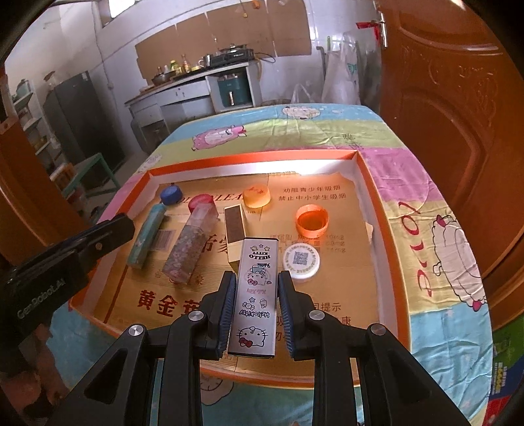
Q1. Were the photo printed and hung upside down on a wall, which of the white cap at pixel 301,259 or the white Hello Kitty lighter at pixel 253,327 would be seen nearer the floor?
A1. the white cap

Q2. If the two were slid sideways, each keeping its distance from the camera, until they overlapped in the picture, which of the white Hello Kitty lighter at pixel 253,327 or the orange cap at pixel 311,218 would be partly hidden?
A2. the orange cap

